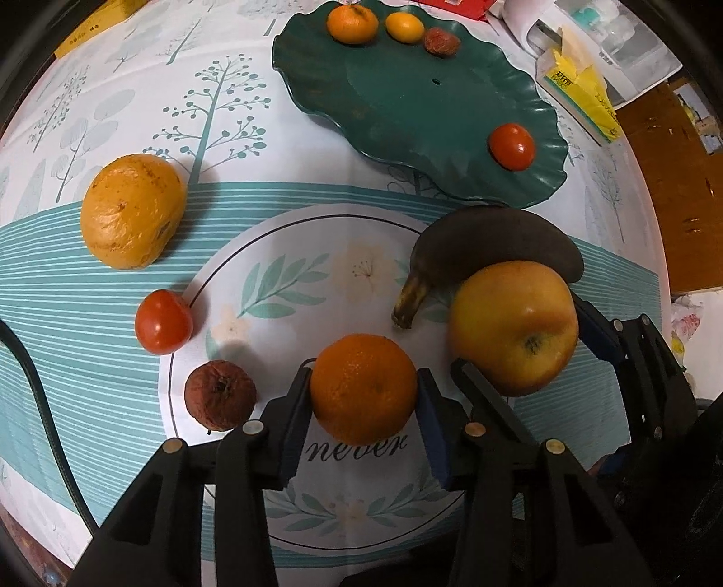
The dark banana at column 492, row 246 lies at roughly 12.5 cm from the camera.
Going straight from the shrivelled brown fruit at column 220, row 399 to the point at column 402, row 382 covers 7.0 cm.
Between the point at column 402, row 382 and the green wavy plate at column 406, row 118, the one closer to the camera is the point at column 402, row 382.
The large yellow-orange fruit at column 133, row 209 has a depth from the camera of 7.6 cm.
Looking through the camera, the shrivelled brown fruit at column 220, row 399 is about 9.3 cm away.
